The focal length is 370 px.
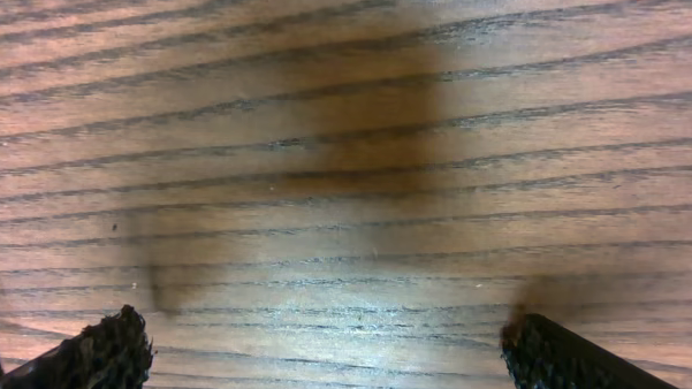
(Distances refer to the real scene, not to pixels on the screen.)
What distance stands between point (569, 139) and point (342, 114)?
0.052 m

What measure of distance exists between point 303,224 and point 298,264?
0.038 ft

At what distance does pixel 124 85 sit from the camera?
0.086 metres

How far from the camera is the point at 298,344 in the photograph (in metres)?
0.108

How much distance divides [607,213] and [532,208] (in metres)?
0.018

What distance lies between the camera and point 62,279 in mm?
105

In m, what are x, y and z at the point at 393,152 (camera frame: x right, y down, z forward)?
(0.011, -0.010, 0.088)

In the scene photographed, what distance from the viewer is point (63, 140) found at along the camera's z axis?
9.1 cm

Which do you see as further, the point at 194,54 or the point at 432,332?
the point at 432,332

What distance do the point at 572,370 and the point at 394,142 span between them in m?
0.060

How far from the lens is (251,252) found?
99mm

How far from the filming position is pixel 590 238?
0.093 meters

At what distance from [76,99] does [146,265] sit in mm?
46

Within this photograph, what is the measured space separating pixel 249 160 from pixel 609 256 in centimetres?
9.3

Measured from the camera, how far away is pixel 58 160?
0.305 feet

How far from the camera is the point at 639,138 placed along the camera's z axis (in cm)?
8.4

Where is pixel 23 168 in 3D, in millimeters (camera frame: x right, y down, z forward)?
(-83, -7, 94)

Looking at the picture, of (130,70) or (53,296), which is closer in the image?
(130,70)

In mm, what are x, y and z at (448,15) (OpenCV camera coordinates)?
(21, -37, 78)

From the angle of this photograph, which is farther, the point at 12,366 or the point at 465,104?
the point at 12,366

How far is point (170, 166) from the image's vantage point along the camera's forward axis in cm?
9.2
